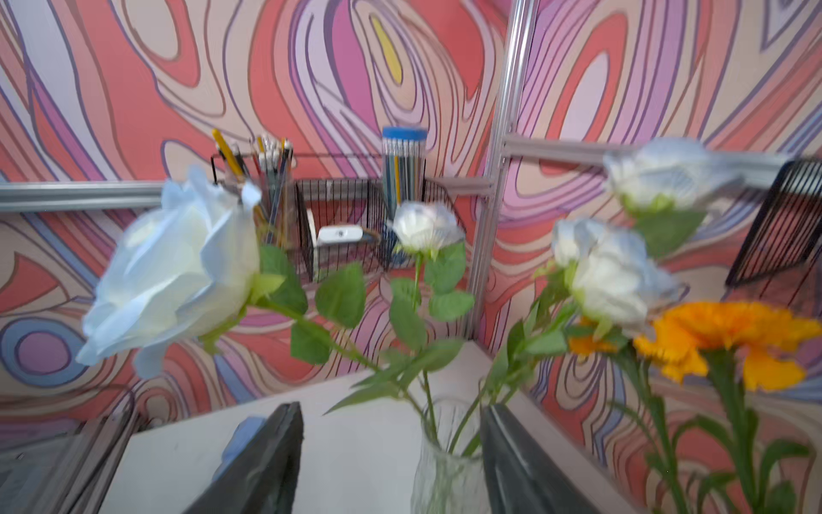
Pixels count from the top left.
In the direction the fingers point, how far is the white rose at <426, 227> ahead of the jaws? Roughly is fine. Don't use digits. Twenty-four centimetres
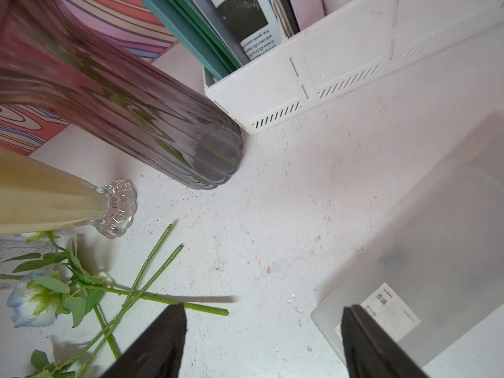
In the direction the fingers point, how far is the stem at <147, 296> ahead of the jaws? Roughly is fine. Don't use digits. Fifteen centimetres
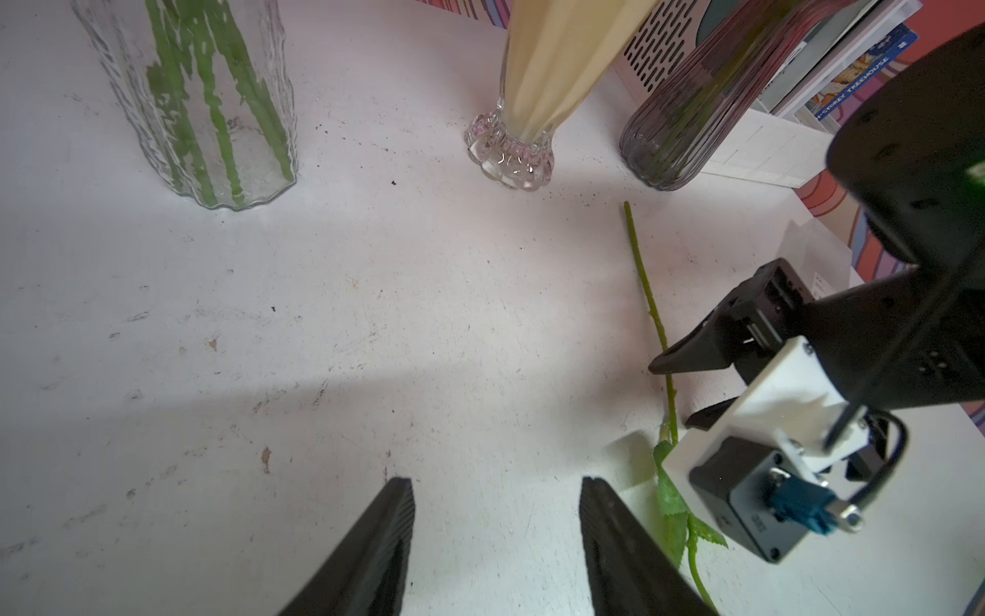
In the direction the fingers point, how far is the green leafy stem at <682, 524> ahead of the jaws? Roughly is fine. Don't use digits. Seven centimetres
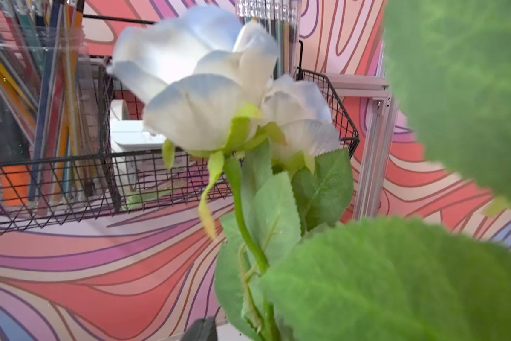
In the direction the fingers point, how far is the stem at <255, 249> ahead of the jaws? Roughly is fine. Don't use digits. Six centimetres
